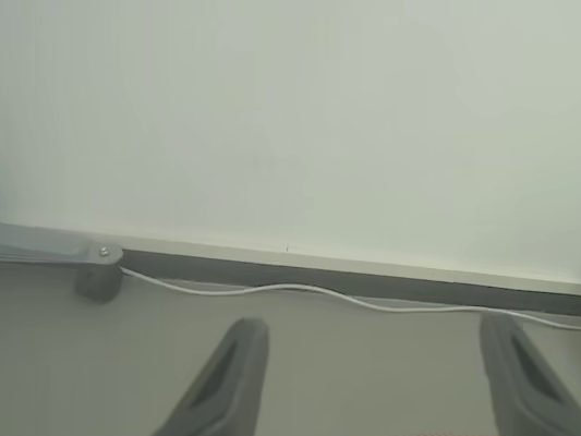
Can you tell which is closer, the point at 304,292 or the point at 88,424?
the point at 88,424

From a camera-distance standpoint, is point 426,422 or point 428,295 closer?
point 426,422

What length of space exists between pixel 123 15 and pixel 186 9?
0.074 meters

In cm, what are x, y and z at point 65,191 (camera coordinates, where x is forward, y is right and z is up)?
(81.8, -31.1, 3.3)

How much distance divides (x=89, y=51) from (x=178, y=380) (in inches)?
16.45

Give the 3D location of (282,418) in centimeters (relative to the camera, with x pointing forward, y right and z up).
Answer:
(65.0, -1.0, -25.2)

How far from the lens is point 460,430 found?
24.99 inches

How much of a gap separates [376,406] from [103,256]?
44.6cm

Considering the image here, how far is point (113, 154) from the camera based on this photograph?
0.781 meters

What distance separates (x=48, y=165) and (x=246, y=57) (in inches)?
12.59

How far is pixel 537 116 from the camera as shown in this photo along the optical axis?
689 millimetres

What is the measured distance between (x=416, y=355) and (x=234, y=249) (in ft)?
1.061

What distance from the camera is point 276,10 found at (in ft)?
2.171

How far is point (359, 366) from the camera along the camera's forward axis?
2.397 feet

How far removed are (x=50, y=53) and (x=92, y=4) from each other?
83 mm

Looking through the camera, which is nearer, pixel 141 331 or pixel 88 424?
pixel 88 424

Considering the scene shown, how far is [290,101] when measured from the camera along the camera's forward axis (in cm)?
71.8

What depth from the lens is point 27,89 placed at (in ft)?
2.424

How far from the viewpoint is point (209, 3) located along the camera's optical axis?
665 mm

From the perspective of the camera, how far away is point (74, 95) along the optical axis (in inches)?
29.07

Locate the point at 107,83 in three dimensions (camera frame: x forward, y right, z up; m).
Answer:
(0.727, -0.221, 0.163)
